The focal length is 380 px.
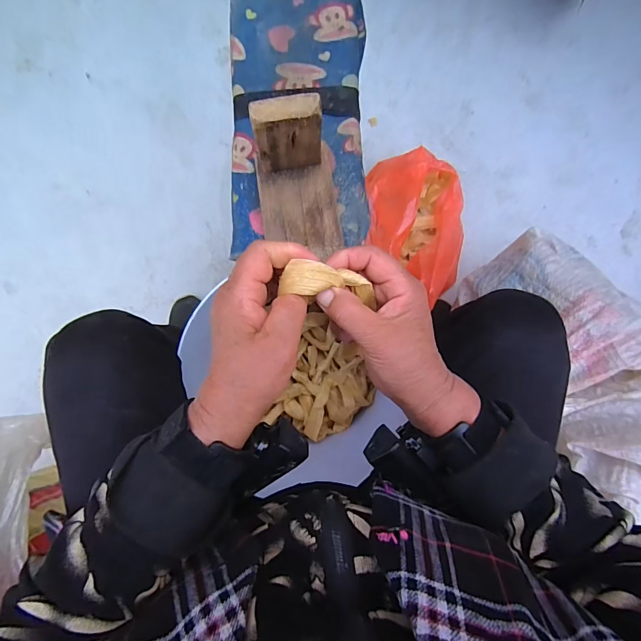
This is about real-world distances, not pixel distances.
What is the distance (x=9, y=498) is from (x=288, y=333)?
0.402 metres

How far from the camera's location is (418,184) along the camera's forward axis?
726mm

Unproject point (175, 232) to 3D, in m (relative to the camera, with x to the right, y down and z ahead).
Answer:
(-0.315, -0.191, 0.832)

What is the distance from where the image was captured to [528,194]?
847 millimetres

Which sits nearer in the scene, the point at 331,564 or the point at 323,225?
the point at 331,564

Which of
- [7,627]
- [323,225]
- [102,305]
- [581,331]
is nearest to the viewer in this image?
[7,627]

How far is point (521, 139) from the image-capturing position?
0.841 metres

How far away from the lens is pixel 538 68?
85.0 cm

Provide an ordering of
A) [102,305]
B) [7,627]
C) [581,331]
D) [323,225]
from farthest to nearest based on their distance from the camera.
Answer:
[102,305] → [581,331] → [323,225] → [7,627]

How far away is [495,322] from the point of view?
37.3 centimetres

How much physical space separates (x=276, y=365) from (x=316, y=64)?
1.132ft

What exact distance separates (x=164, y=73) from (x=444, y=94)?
617 mm

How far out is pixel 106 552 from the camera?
227 millimetres

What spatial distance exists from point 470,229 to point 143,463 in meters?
0.797

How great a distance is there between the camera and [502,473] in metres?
0.270

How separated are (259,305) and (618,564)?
29.4 centimetres

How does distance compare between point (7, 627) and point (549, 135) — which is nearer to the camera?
point (7, 627)

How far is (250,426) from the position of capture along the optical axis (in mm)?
247

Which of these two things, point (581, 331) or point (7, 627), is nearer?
point (7, 627)

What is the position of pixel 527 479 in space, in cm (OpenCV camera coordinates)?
(14.5, 11.2, 26.9)

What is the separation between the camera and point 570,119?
0.852 meters

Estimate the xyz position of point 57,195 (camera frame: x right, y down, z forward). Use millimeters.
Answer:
(-566, -270, 824)

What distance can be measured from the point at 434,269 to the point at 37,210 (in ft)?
2.734
